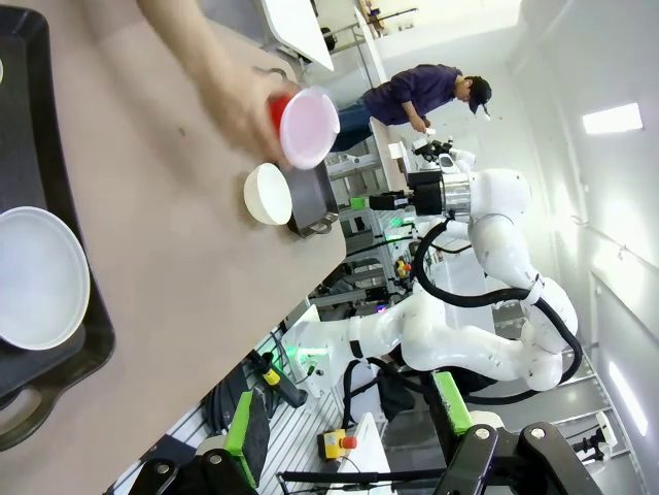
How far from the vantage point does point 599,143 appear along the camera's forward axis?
261.5 cm

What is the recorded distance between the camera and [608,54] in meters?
2.071

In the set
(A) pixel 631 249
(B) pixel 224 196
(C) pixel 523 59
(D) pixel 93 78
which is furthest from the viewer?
(C) pixel 523 59

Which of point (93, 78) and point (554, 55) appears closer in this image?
point (93, 78)

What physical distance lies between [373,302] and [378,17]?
8.889 feet

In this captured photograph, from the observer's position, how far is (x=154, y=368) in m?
0.447

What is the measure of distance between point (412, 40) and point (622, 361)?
373.2 centimetres

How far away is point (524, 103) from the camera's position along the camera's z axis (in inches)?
136.87

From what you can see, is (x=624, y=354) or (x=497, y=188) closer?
(x=497, y=188)

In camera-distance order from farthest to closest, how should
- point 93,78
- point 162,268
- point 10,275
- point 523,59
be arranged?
point 523,59 > point 162,268 > point 93,78 > point 10,275

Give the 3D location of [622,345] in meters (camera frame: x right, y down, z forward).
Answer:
(2.987, 0.895, 2.763)

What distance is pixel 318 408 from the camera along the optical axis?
1079 millimetres

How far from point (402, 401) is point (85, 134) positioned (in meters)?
2.232

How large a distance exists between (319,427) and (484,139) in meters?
3.591

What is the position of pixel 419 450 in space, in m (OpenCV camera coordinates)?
(0.768, 1.516, 2.580)

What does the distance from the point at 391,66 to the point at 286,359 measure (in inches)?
122.86

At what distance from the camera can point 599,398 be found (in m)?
2.856

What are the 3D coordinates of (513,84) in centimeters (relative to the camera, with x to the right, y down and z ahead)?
(210.8, -188.0, 342.7)

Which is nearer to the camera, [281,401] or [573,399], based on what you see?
[281,401]

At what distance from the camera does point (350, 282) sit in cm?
220.6

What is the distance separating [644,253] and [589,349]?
1592mm

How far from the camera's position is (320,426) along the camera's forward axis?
41.76 inches

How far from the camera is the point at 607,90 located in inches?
89.64
